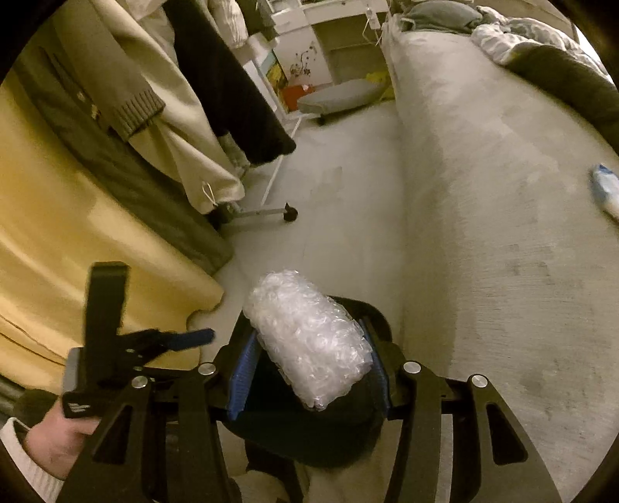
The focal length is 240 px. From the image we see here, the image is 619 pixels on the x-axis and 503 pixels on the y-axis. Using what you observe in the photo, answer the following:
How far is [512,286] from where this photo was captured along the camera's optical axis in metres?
0.10

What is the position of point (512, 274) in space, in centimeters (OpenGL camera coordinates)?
(12.2, -0.8, -10.3)

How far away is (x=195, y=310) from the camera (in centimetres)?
74.5

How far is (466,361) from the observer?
0.342 ft

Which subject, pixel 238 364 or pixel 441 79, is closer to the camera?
pixel 238 364

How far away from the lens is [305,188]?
852 millimetres

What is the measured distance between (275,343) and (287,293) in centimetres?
2.4

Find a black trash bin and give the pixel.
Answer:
(360,418)

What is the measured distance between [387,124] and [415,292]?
97.4 cm

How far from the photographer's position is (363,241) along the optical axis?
0.66 m

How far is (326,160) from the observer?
35.54 inches

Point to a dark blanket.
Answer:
[573, 85]

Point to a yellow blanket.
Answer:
(58, 252)

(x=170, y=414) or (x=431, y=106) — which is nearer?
(x=170, y=414)

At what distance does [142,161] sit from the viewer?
429 mm

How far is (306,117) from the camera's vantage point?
1.08 meters

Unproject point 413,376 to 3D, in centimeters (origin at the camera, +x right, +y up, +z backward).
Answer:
(3.5, -3.9, -6.8)

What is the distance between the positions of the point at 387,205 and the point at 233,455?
845 millimetres

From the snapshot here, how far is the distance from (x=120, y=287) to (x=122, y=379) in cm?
6.6

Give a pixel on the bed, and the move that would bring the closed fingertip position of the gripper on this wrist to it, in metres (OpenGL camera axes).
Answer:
[503, 232], offset (0.128, 0.055, 0.011)

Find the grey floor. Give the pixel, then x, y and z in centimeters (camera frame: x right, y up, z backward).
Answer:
(329, 194), at (6.9, 23.0, -79.6)

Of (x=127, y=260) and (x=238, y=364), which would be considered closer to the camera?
(x=238, y=364)
